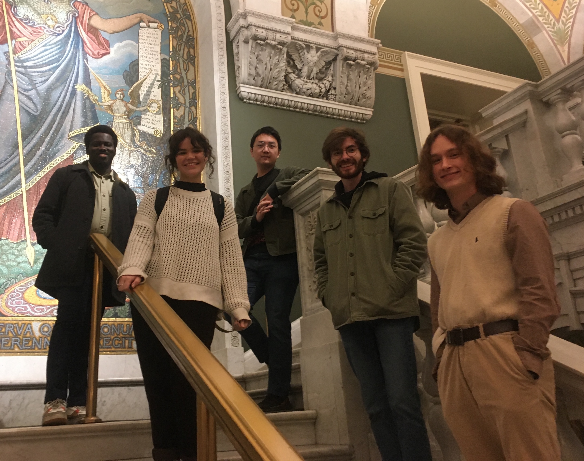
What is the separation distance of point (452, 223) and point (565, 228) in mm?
1344

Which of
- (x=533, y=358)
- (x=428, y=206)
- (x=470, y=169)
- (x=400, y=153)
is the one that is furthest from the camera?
(x=400, y=153)

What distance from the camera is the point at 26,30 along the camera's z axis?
4.34 meters

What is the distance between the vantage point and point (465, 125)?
179 centimetres

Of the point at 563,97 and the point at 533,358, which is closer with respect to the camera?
the point at 533,358

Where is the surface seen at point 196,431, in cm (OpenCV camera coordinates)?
(-31, 65, 180)

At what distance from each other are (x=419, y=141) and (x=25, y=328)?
389 cm

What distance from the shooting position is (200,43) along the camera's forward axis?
16.5 ft

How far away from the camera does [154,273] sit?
6.64 ft

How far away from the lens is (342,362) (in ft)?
7.86

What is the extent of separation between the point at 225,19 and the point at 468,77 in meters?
2.84

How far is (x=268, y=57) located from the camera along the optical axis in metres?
4.83

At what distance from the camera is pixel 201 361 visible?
1411 mm

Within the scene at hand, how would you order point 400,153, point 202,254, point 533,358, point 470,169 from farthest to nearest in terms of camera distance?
point 400,153, point 202,254, point 470,169, point 533,358

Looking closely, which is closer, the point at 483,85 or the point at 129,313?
the point at 129,313

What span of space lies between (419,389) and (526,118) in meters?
1.61

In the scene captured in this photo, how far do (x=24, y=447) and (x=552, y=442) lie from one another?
5.63 ft

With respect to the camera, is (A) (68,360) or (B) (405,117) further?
(B) (405,117)

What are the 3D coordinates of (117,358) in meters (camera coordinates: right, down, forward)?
(-1.21, 0.88, 3.83)

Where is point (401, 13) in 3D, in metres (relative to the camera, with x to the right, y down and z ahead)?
(1.19, -2.34, 5.99)

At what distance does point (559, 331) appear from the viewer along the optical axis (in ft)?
8.81

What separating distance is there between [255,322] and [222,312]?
0.71m

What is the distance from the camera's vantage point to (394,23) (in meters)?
5.91
